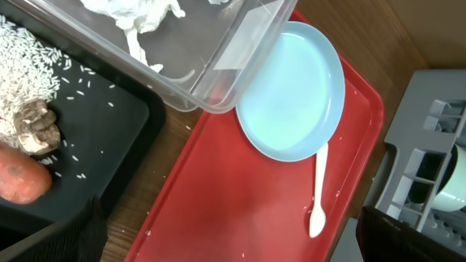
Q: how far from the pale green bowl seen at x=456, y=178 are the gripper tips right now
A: about 43.6 cm
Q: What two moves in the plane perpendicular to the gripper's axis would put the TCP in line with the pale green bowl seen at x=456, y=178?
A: 32.8 cm to the right / 16.3 cm down
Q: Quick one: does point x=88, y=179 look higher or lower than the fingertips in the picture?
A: higher
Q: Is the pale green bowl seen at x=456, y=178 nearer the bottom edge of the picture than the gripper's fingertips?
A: no
